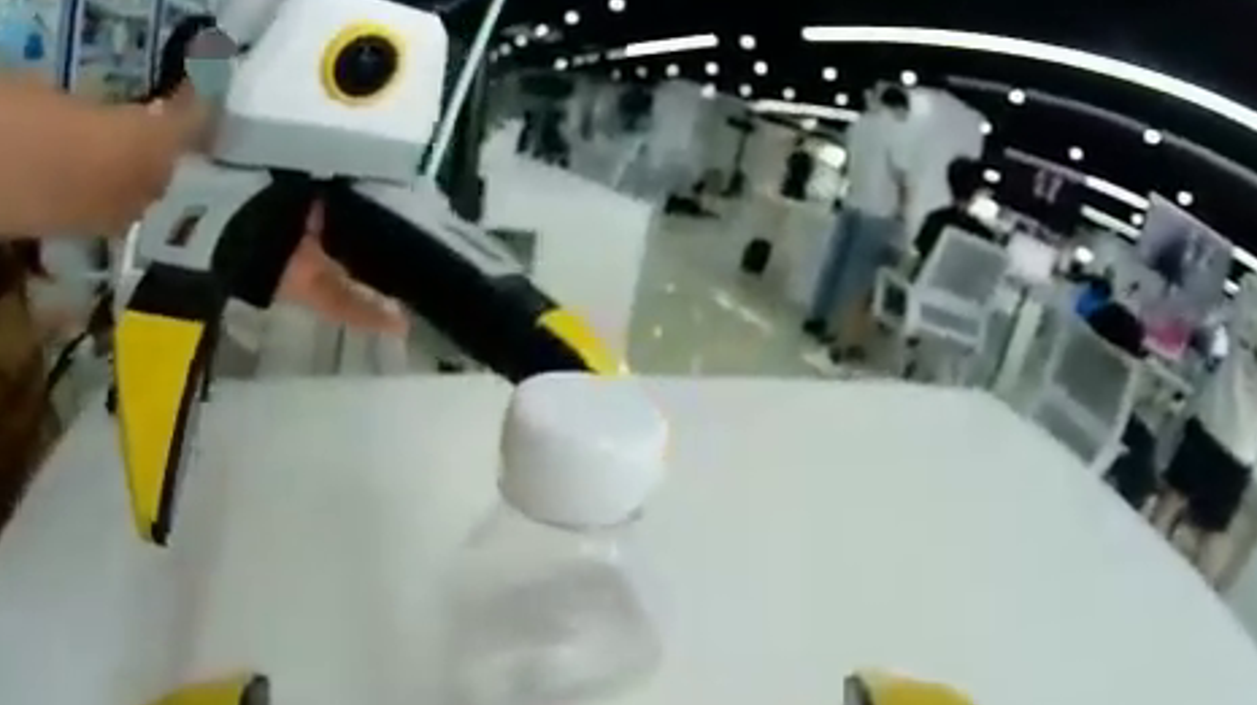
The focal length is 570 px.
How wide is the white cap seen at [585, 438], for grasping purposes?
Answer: The white cap seen at [585, 438]: about 3 cm.
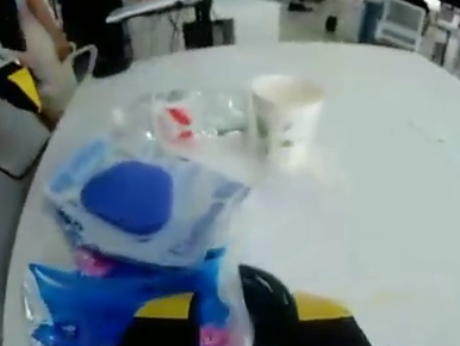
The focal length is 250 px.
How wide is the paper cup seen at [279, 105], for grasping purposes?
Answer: The paper cup seen at [279, 105]: about 6 cm.
